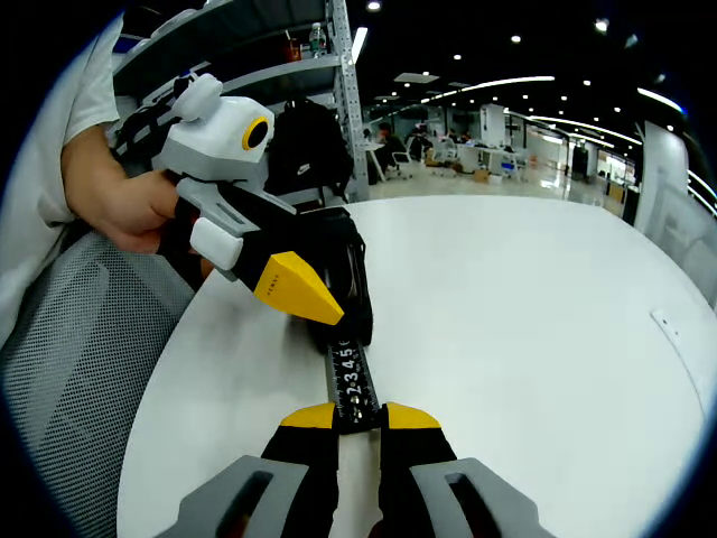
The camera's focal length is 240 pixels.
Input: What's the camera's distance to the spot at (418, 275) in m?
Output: about 0.242m
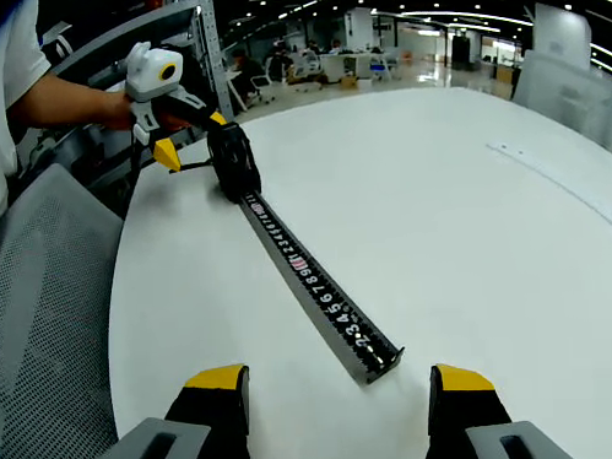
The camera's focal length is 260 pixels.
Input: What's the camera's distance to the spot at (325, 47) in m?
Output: about 4.672m
